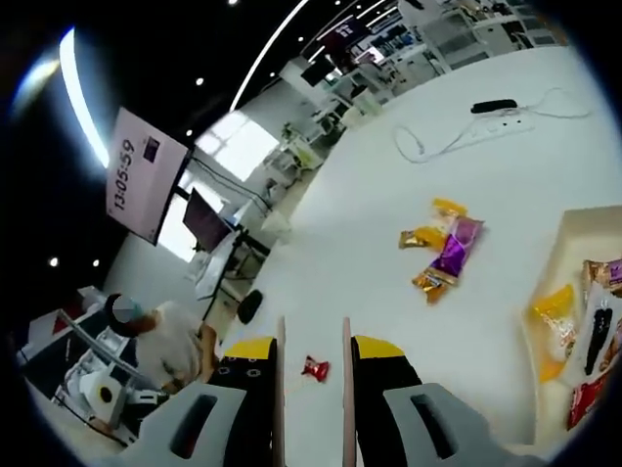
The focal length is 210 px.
Measured from the camera, the spot at (231, 148) is 150in away.
Measured from the camera, the spot at (253, 153) is 155in away.
Measured from the camera, the spot at (348, 160) is 29in away.
Measured from the camera, the spot at (332, 383) is 12in away.
Measured from the camera, the spot at (481, 264) is 6in away.
Measured from the camera, the spot at (322, 256) is 25in away.
